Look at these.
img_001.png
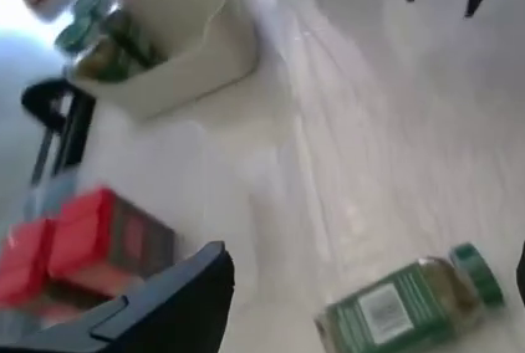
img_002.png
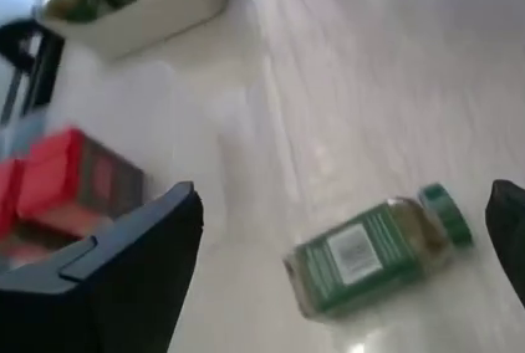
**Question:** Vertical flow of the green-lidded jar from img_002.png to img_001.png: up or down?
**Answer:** down

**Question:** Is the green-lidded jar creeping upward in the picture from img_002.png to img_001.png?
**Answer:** no

